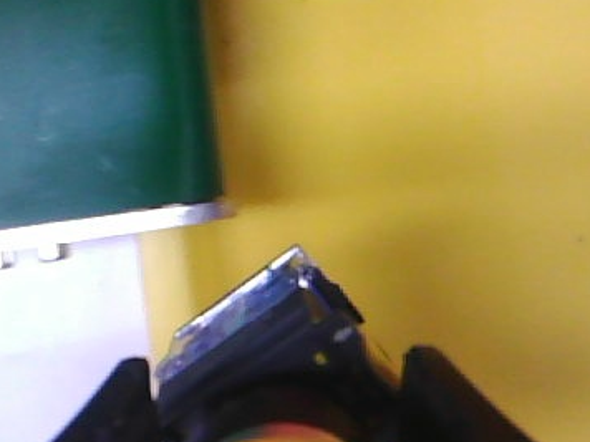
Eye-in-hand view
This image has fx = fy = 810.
- For this image, determine the depth of point (498,305). I need it in cm. Number only.
= 27.9
- In this picture, how far from the camera is point (570,313) (cm)? Number only.
= 28.1
- What's the camera depth reading for point (118,105) (cm)? Number only.
= 19.9
- Which is farther from the spot the photo was taken from, point (120,30) or point (312,75)?
= point (312,75)
- Is the camera more than 10 centimeters away from point (375,2)? Answer yes or no.
= Yes.
- From the camera, how far is point (547,429) (cm)? Number only.
= 28.2
